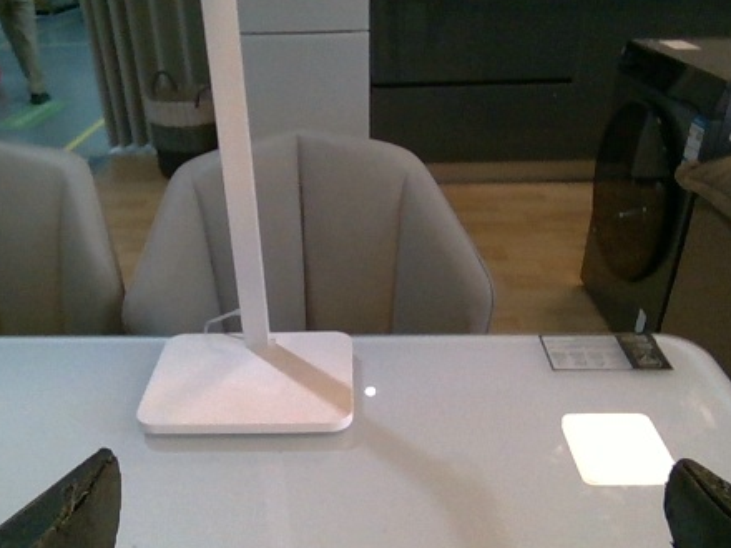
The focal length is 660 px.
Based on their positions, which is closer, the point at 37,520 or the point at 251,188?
the point at 37,520

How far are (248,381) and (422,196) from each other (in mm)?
370

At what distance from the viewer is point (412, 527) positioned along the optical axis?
557 millimetres

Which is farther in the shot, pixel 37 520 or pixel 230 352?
pixel 230 352

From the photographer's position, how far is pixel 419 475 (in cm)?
61.5

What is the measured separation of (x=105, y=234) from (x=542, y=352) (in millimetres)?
616

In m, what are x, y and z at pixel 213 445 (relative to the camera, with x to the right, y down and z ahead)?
(-0.154, 0.174, 0.650)

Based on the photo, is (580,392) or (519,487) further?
(580,392)

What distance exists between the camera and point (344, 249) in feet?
3.113

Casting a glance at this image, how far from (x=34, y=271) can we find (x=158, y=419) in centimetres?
42.7

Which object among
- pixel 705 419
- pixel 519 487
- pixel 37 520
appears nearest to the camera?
pixel 37 520

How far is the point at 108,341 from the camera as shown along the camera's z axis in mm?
829

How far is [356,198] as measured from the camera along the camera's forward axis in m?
0.936

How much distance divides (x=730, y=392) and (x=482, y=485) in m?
0.332

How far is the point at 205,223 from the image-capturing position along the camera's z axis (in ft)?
2.977

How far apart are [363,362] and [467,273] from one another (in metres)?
0.204

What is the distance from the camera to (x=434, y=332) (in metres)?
0.928

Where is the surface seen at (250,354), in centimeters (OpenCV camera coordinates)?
(-13.4, 9.4, 75.7)

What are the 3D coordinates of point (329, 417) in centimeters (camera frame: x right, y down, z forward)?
(-3.6, 14.5, 65.7)

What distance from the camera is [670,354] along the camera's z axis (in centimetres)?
80.4

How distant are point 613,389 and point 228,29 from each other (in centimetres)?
54.6

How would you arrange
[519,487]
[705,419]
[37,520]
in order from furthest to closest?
[705,419] → [519,487] → [37,520]

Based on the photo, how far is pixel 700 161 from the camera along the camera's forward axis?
169.3cm
